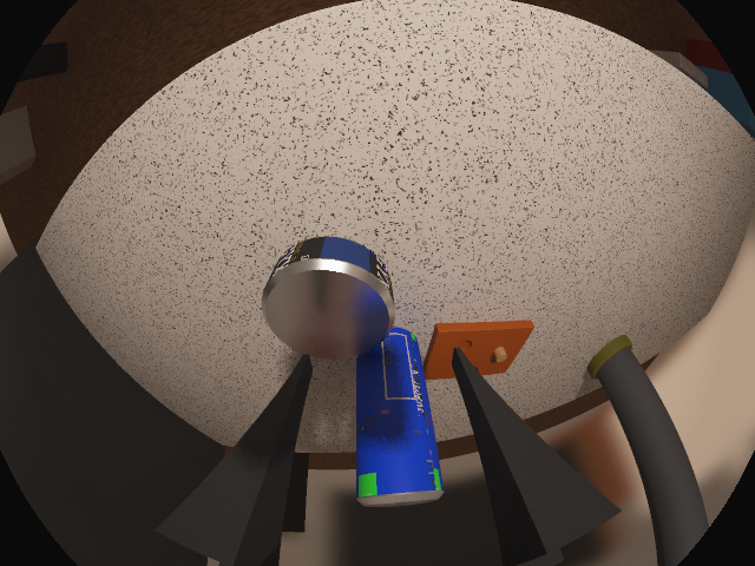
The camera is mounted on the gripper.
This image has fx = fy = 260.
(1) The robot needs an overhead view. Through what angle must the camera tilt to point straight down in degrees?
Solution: 37
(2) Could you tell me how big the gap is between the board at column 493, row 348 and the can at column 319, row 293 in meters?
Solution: 0.049
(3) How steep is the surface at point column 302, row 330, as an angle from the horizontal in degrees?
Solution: 0
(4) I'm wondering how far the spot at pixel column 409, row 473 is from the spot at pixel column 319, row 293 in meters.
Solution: 0.113
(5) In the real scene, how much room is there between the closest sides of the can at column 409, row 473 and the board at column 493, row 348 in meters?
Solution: 0.012
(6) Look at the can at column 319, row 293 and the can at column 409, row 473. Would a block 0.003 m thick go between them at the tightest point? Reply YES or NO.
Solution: YES
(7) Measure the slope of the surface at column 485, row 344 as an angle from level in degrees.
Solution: 0
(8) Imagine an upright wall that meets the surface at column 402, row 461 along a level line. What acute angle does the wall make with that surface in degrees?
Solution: 0
